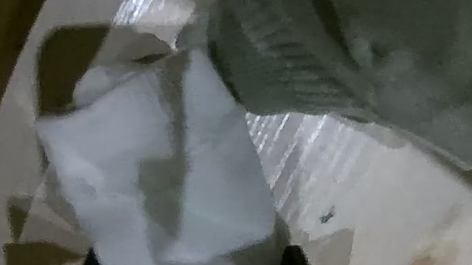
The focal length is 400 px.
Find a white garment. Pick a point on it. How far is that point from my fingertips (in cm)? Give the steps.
Where the fingertips would meet: at (194, 248), depth: about 13.1 cm
White garment: at (155, 162), depth: about 9.7 cm
Ahead = object depth - fingertip depth = 9.7 - 13.1 = -3.4 cm
Right of the fingertips: about -0.9 cm
Down from the fingertips: about -3.0 cm
Total distance = sqrt(ahead^2 + right^2 + down^2) = sqrt((-3.4)^2 + (-0.9)^2 + (-3.0)^2) = 4.6 cm
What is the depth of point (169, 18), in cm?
12.0
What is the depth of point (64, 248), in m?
0.134
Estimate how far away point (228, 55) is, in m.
0.104
